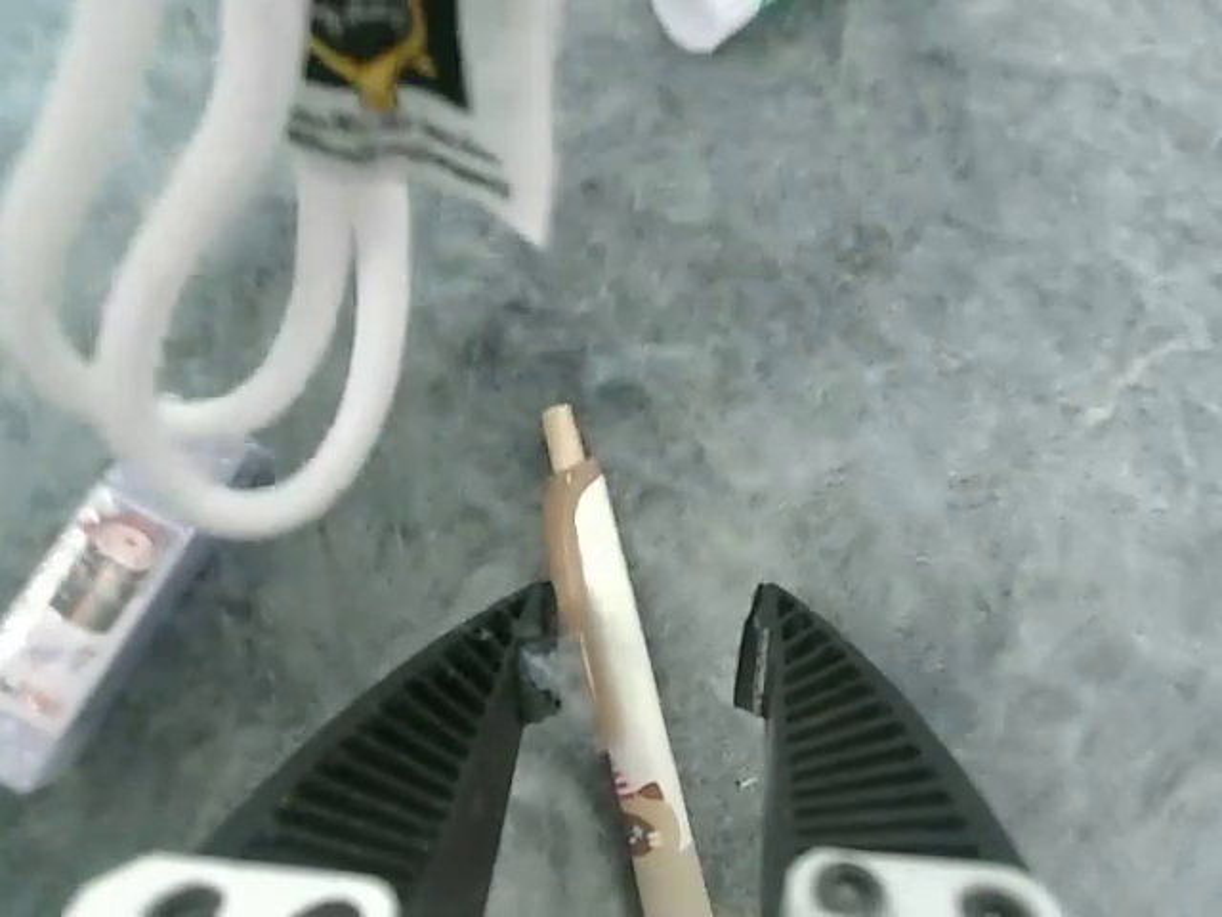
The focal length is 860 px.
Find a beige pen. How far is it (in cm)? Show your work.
Location: (598, 574)
Endpoints: (588, 672), (649, 657)
Apparent size = √((649 − 588)² + (672 − 657)²) = 63 px
Physical size ≈ 1.1 cm
Depth = focal length × physical size ÷ apparent size = 860 × 1.1 ÷ 63 = 15.0 cm
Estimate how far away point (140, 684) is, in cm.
14.1
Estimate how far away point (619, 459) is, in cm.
16.2
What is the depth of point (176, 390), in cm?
15.1
